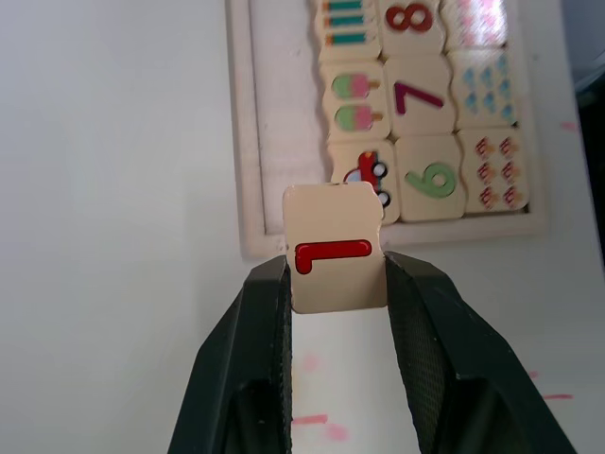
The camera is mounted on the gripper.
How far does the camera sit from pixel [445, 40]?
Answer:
Estimated at 6.4 in.
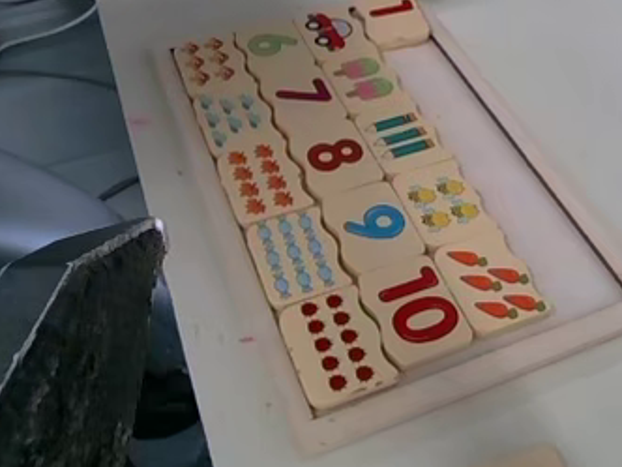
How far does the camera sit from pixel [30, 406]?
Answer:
Estimated at 2.6 in.
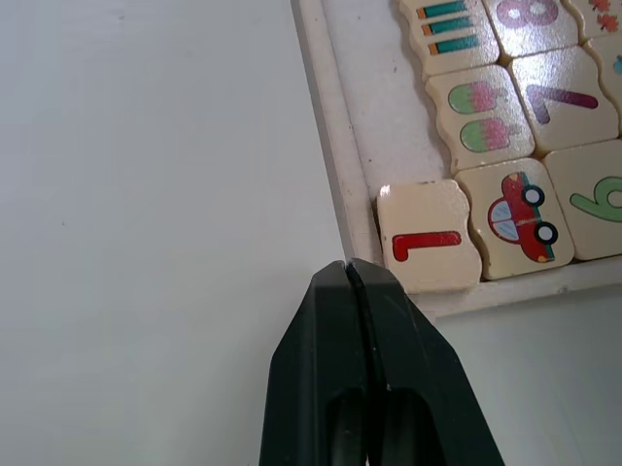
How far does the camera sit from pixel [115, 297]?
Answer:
Estimated at 4.8 in.
